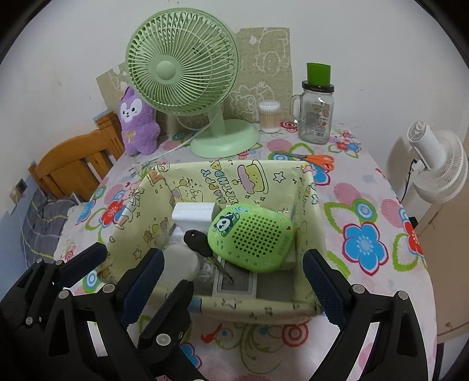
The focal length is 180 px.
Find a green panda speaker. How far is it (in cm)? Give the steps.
Position in the image: (252, 237)
Edges: (210, 225), (290, 249)
Apparent size = √((290 − 210)² + (249 − 225)²) = 84 px
Real size ≈ 9.1 cm
Depth = focal length × real size ÷ apparent size = 180 × 9.1 ÷ 84 = 19.5 cm
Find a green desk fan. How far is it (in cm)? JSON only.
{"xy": [182, 64], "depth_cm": 21.0}
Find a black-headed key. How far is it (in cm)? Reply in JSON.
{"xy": [202, 249], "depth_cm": 18.5}
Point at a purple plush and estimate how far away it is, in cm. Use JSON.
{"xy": [138, 126], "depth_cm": 41.4}
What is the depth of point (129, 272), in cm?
8.1
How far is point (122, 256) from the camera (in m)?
0.158
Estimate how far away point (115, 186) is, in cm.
39.0
